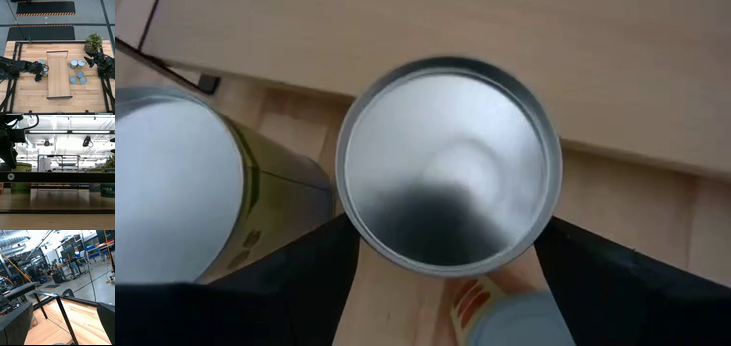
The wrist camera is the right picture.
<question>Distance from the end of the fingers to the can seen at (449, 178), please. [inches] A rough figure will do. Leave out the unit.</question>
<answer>1</answer>
